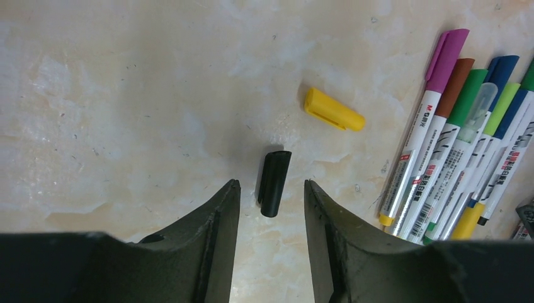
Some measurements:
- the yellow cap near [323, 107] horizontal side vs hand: Right
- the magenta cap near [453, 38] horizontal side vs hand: Right
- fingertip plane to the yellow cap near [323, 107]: 3.8 centimetres
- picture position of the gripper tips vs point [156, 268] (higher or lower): Higher
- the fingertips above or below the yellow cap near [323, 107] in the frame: Below
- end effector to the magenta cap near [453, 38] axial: 8.4 centimetres
